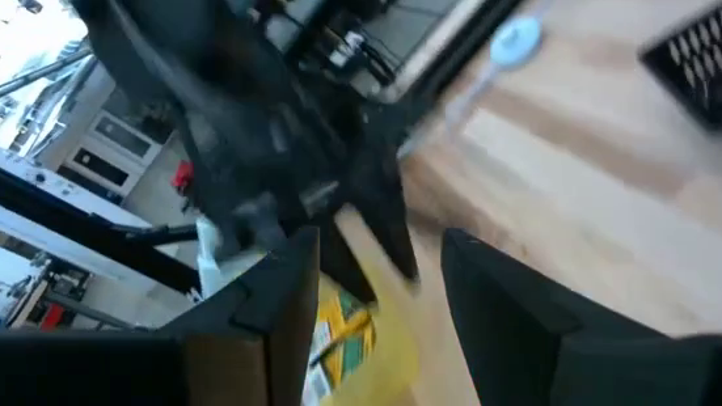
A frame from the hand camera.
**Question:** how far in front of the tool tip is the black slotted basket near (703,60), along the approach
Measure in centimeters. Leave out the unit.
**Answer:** 24.7

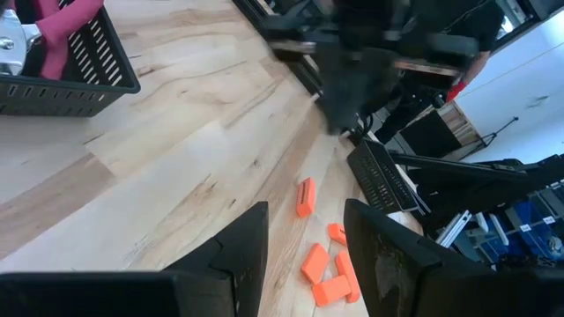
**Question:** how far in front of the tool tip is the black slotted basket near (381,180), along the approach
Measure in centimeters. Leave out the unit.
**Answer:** 38.1

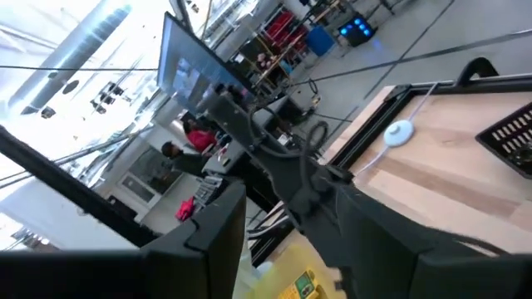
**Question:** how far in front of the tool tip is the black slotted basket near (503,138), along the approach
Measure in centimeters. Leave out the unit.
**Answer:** 27.1

